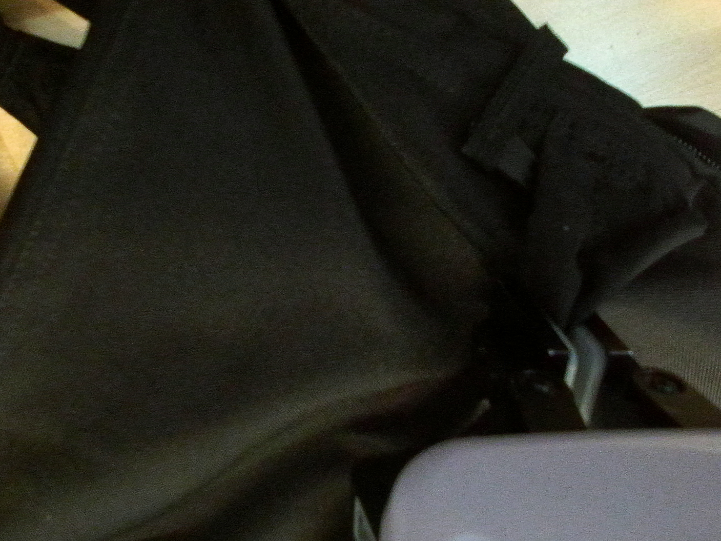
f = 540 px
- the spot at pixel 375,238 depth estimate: 195 millimeters
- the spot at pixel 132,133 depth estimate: 186 millimeters
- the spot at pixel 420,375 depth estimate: 194 millimeters
